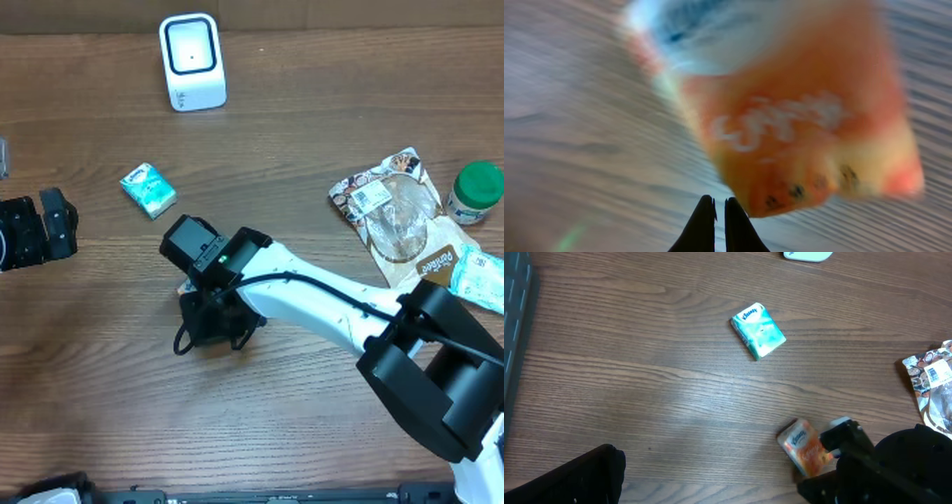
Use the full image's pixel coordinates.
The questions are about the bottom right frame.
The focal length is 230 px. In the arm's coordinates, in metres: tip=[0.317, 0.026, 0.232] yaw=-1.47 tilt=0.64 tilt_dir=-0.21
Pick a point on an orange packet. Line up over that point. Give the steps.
Orange packet: at (805, 451)
Spot straight below the gripper: (691, 426)
Error right in the image ~ 0.162 m
Error up in the image ~ -0.035 m
Image right, in the arm's axes = (cos(yaw), sin(yaw)) = (cos(-1.47), sin(-1.47)) = (0.101, -0.995)
Image up, in the arm's axes = (-sin(yaw), cos(yaw)) = (0.995, 0.101)
Move = error right * image right + error up * image up = 0.162 * (0.101, -0.995) + (-0.035) * (0.995, 0.101) = (-0.018, -0.165) m
Goal = tip + move = (0.317, 0.026) + (-0.018, -0.165) = (0.299, -0.139) m
Length of the move = sqrt((-0.018)**2 + (-0.165)**2) = 0.166 m
Already lined up (within 0.02 m)? 0.166 >= 0.02, so no
